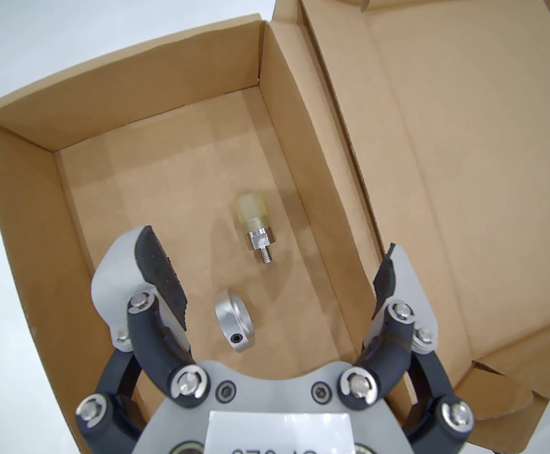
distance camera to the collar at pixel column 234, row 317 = 0.156 m
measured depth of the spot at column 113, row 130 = 0.201 m
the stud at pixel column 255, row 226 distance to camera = 0.186 m
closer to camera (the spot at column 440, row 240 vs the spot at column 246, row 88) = The spot at column 440, row 240
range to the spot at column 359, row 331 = 0.184 m
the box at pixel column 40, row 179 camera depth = 0.171 m
